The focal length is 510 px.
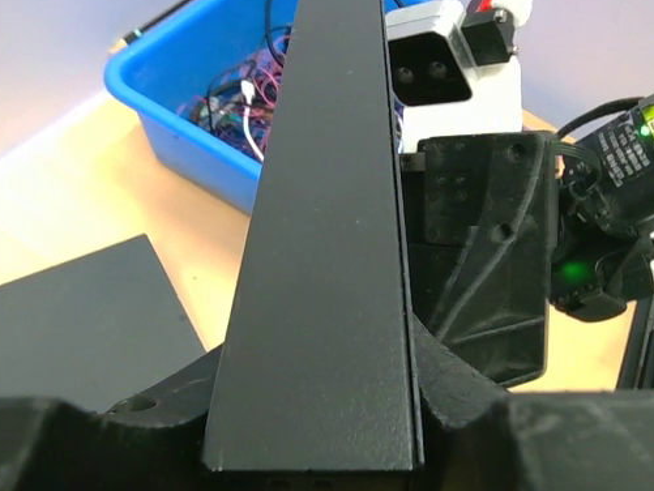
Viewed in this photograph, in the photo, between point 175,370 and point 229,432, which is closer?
point 229,432

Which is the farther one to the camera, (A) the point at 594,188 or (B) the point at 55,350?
(B) the point at 55,350

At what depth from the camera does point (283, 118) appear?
11.7 centimetres

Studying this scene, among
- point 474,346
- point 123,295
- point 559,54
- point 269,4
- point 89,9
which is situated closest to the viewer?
point 474,346

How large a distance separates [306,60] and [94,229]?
1.604 ft

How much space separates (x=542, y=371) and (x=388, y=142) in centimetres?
14.1

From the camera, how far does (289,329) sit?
7.8 cm

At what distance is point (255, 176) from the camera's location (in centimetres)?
47.8

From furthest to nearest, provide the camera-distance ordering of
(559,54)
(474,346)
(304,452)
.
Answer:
(559,54) → (474,346) → (304,452)

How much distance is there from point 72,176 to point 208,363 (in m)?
0.565

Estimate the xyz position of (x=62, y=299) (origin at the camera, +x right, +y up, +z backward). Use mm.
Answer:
(-235, -48, -468)

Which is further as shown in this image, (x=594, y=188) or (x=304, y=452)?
(x=594, y=188)

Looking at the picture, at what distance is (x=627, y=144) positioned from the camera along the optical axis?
244mm

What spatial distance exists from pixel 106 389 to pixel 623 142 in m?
0.418

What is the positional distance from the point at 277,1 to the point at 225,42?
0.356ft

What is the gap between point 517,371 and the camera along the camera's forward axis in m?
0.203

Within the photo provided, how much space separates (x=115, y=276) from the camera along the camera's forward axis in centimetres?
48.7

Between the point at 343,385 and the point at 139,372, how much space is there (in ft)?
1.373

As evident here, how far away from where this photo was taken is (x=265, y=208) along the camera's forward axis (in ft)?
0.318

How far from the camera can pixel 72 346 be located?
1.470 feet

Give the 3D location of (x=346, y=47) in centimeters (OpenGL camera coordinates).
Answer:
(0.5, 5.4, -13.9)

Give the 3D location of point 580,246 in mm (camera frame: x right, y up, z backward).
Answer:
(147, 0, -286)

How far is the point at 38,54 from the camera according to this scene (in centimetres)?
54.8
